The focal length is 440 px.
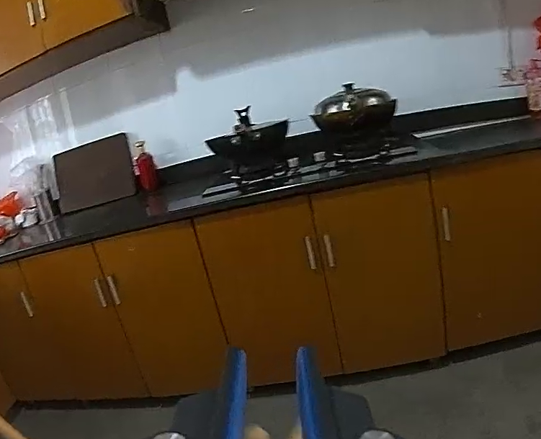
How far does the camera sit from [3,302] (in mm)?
1571

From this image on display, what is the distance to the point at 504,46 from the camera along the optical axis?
64.75 inches

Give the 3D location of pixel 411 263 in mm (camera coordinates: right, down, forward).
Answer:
(451, 137, 1362)

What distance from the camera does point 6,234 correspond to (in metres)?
1.908

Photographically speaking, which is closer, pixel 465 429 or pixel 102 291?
pixel 465 429

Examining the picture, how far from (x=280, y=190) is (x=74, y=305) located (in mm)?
887

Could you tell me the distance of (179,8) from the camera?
5.822ft

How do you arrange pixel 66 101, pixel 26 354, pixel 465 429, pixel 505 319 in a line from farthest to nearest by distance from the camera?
pixel 66 101 > pixel 26 354 > pixel 505 319 > pixel 465 429

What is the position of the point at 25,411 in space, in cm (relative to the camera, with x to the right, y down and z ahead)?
(-117.2, 89.2, 172.8)

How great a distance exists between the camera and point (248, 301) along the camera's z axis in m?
1.453

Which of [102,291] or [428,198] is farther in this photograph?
[102,291]

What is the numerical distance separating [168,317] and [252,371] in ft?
1.181

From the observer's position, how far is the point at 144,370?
1.577 m

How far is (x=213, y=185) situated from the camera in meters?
1.627

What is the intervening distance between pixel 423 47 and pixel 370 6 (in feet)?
0.926

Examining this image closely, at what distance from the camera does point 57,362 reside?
1.616m

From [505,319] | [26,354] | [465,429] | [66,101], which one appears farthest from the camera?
[66,101]

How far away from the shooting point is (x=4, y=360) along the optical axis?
165.7 cm

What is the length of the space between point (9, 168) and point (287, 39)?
1554 mm

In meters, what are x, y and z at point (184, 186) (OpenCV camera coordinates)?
(-0.349, -0.139, 1.785)

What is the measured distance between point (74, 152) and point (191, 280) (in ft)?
3.183

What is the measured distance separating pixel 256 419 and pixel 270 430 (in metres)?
0.090
